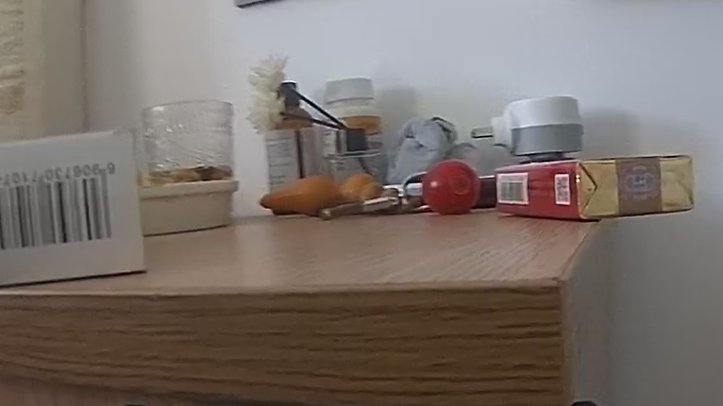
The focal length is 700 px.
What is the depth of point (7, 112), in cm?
61.6
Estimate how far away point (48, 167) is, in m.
0.177
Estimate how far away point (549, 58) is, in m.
0.563
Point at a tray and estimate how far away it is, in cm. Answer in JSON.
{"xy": [189, 209], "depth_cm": 43.5}
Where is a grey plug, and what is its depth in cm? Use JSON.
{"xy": [540, 125], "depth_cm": 50.7}
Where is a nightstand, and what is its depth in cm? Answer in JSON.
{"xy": [203, 323], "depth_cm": 14.7}
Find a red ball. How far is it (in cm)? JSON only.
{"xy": [452, 186], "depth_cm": 36.5}
